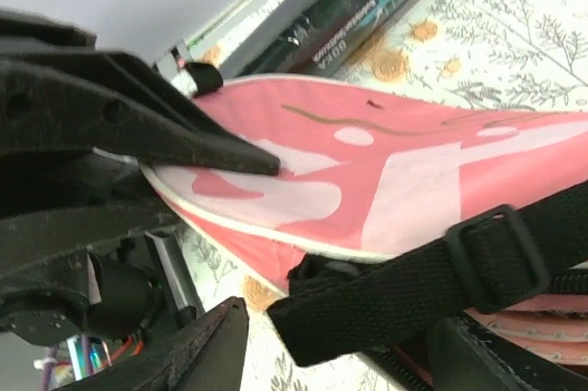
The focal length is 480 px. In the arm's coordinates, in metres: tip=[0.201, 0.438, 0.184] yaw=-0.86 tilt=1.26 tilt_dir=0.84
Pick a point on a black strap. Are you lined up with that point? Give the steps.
Black strap: at (354, 312)
Where the gripper would land if lowered vertically: (334, 307)
Error right in the image: about 0.012 m
Error up in the image: about -0.006 m
Image right, in the arm's axes = (cos(yaw), sin(yaw)) = (cos(-0.86), sin(-0.86)) = (0.652, -0.758)
Image up, in the arm's axes = (-sin(yaw), cos(yaw)) = (0.758, 0.652)
Move = error right * image right + error up * image up = 0.012 * (0.652, -0.758) + (-0.006) * (0.758, 0.652) = (0.003, -0.013) m
Goal = tip + move = (0.201, 0.438) + (0.003, -0.013) = (0.204, 0.425) m
Distance to move = sqrt(0.003^2 + (-0.013)^2) = 0.013 m
Lined up (within 0.02 m)? 0.013 < 0.02, so yes
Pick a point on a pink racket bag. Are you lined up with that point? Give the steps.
Pink racket bag: at (587, 226)
Where the gripper would land if lowered vertically: (334, 307)
Error right in the image: about 0.072 m
Error up in the image: about 0.011 m
Image right, in the arm's axes = (cos(yaw), sin(yaw)) = (cos(-0.86), sin(-0.86)) = (0.652, -0.758)
Image up, in the arm's axes = (-sin(yaw), cos(yaw)) = (0.758, 0.652)
Move = error right * image right + error up * image up = 0.072 * (0.652, -0.758) + 0.011 * (0.758, 0.652) = (0.055, -0.047) m
Goal = tip + move = (0.201, 0.438) + (0.055, -0.047) = (0.256, 0.391) m
Distance to move = sqrt(0.055^2 + (-0.047)^2) = 0.072 m
Lined up (within 0.02 m)? 0.072 >= 0.02, so no
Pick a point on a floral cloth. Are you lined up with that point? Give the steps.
Floral cloth: at (553, 42)
Where the gripper would land if lowered vertically: (334, 307)
Error right in the image: about 0.096 m
Error up in the image: about 0.221 m
Image right, in the arm's axes = (cos(yaw), sin(yaw)) = (cos(-0.86), sin(-0.86)) = (0.652, -0.758)
Image up, in the arm's axes = (-sin(yaw), cos(yaw)) = (0.758, 0.652)
Move = error right * image right + error up * image up = 0.096 * (0.652, -0.758) + 0.221 * (0.758, 0.652) = (0.230, 0.071) m
Goal = tip + move = (0.201, 0.438) + (0.230, 0.071) = (0.431, 0.509) m
Distance to move = sqrt(0.230^2 + 0.071^2) = 0.241 m
Lined up (within 0.02 m)? 0.241 >= 0.02, so no
